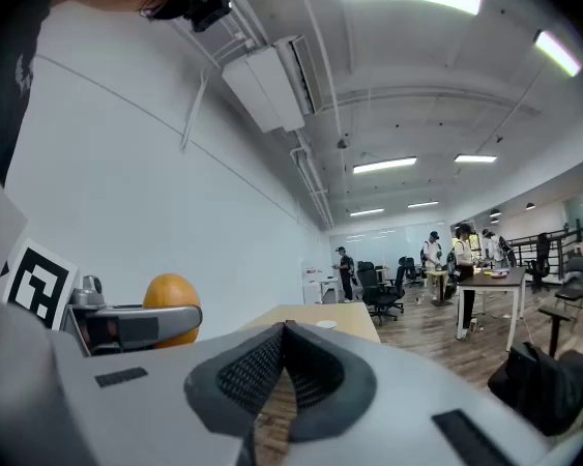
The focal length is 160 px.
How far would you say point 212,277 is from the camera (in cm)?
89.7

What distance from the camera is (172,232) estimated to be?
2.214 ft

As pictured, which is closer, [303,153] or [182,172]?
[182,172]

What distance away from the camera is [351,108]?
6.503 feet

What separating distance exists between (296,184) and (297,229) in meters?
1.071

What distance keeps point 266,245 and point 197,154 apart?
108.1cm

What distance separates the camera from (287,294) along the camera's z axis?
1997 mm

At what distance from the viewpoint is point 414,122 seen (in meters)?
2.094

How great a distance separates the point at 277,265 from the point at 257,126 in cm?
185.2

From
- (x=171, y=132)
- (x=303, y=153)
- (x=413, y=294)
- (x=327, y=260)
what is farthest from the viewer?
(x=327, y=260)

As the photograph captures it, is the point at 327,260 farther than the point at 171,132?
Yes

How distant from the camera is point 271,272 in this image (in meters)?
1.673

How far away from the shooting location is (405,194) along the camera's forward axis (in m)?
4.837

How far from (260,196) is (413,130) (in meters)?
3.185

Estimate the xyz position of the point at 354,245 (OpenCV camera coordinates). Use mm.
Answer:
(2219, 439, 5252)

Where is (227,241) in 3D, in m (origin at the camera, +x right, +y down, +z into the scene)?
(-0.469, 0.061, 1.088)

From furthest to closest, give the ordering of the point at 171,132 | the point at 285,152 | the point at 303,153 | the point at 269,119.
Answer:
the point at 285,152, the point at 303,153, the point at 269,119, the point at 171,132

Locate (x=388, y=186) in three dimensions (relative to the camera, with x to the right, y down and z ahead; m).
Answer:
(3.285, -1.593, 4.743)

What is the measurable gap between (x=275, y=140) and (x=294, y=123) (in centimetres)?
100.4

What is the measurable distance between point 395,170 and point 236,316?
4864 mm

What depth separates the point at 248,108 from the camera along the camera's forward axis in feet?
4.158

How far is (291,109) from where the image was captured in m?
1.356
